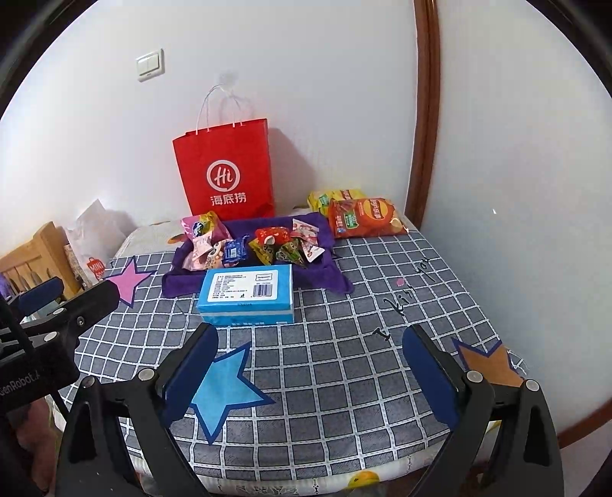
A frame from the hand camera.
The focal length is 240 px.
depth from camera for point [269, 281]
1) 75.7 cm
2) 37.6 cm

2

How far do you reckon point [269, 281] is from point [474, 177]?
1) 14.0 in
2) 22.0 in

2

